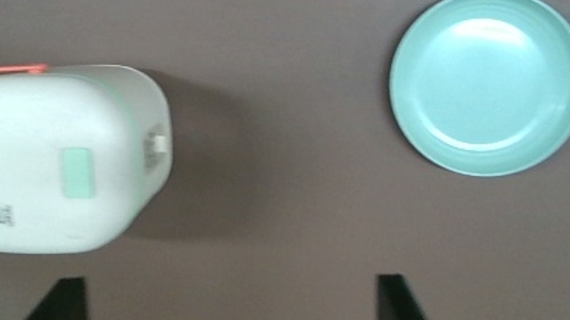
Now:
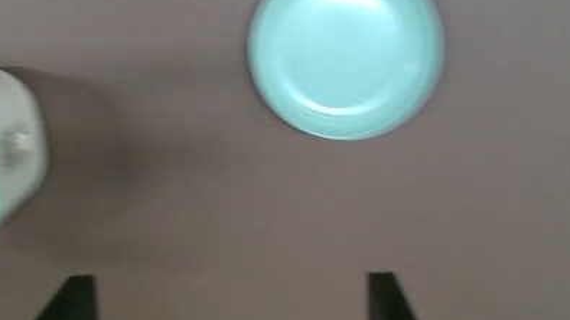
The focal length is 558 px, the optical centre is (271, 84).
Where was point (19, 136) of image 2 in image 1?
[158, 138]
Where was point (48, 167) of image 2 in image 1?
[171, 169]
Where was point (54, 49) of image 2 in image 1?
[192, 56]
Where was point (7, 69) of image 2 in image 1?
[147, 72]
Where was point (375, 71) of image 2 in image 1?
[514, 109]
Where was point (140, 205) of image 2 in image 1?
[256, 218]
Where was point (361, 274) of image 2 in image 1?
[473, 316]
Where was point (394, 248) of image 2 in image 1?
[512, 294]
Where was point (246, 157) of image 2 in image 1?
[368, 182]
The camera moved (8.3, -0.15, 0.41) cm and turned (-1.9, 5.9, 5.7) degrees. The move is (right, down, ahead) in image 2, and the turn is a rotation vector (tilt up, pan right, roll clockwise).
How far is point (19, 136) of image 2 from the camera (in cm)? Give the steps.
In image 1: (158, 138)
Lens distortion: small
Corrected for the turn = (158, 138) rotated by (1.9, -5.9, -5.7) degrees = (102, 135)
Shift in x = 102 - 19 = 83 px
Pixels from centre = 102 - 271 = -169 px
Depth = (focal length · move right - pixels from centre · move ahead) / shift = (558 · 8.3 - (-169) · 0.41) / 83 = (4631.4 - (-69.29)) / 83 = 4700.69 / 83 = 56.6 cm
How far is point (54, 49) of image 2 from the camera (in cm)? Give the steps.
In image 1: (192, 56)
Lens distortion: small
Corrected for the turn = (192, 56) rotated by (1.9, -5.9, -5.7) degrees = (129, 48)
Shift in x = 129 - 54 = 75 px
Pixels from centre = 129 - 271 = -142 px
Depth = (focal length · move right - pixels from centre · move ahead) / shift = (558 · 8.3 - (-142) · 0.41) / 75 = (4631.4 - (-58.22)) / 75 = 4689.62 / 75 = 62.5 cm
